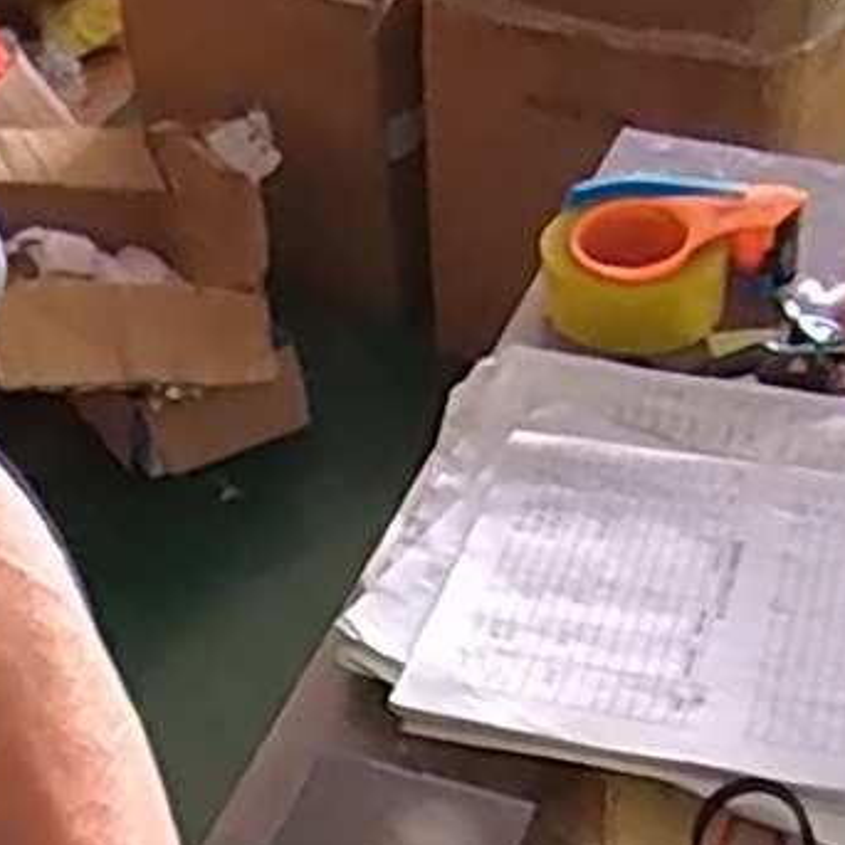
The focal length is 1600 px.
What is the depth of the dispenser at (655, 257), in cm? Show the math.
Opposite edges: (539, 268), (794, 268)
Actual span ≈ 16.6 cm
Apparent span = 794 - 539 = 255 px
Distance from the camera = focal length * actual span / apparent span = 1600 * 16.6 / 255 = 104.2 cm
